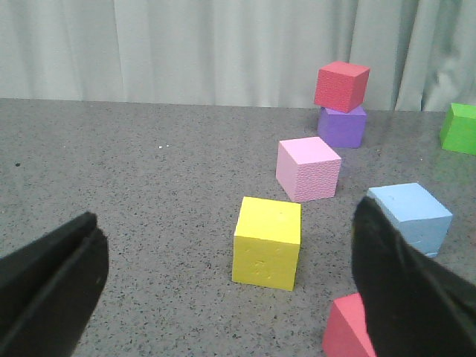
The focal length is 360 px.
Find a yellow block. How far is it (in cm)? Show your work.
Position in the image: (266, 245)
Edge pixels: (260, 285), (273, 200)
Size in the image = √((273 − 260)² + (285 − 200)²) = 86 px
True size ≈ 8.3 cm
Depth = focal length × true size / size in the image = 360 × 8.3 / 86 = 34.7 cm
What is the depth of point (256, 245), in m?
0.331
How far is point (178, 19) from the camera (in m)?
0.664
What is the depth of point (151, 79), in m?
0.720
